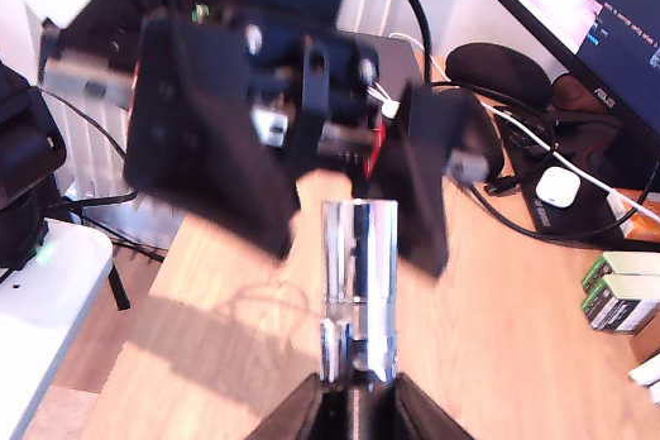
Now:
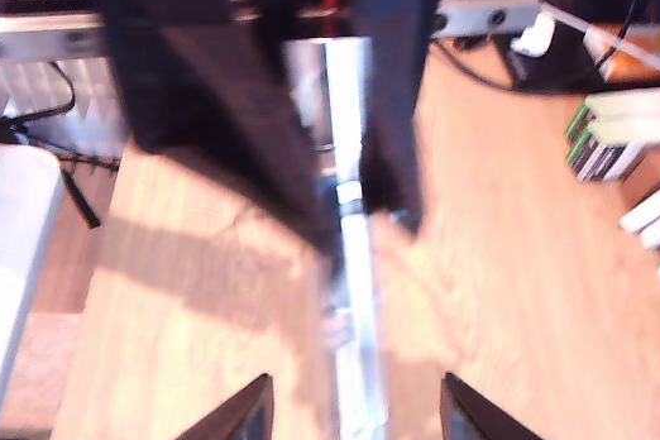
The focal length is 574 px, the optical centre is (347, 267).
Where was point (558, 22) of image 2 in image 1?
[583, 179]
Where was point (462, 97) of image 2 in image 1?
[486, 236]
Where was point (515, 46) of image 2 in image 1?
[541, 195]
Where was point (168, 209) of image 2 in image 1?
[201, 300]
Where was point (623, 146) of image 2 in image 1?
[636, 301]
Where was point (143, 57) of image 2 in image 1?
moved
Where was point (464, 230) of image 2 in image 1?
[476, 360]
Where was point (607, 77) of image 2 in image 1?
[627, 234]
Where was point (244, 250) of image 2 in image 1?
[265, 347]
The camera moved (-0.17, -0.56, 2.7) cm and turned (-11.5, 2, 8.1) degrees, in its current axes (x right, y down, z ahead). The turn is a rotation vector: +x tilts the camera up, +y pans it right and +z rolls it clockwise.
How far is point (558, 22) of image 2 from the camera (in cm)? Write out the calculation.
In image 1: (583, 179)
Lens distortion: small
Corrected for the turn = (583, 179) rotated by (11.5, -2, -8.1) degrees = (549, 25)
Shift in x = 549 - 558 = -9 px, too small to triangulate
Estimated depth ≈ 67.7 cm
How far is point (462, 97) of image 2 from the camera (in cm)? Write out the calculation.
In image 1: (486, 236)
Lens distortion: small
Corrected for the turn = (486, 236) rotated by (11.5, -2, -8.1) degrees = (455, 100)
Shift in x = 455 - 462 = -7 px, too small to triangulate
Estimated depth ≈ 61.7 cm
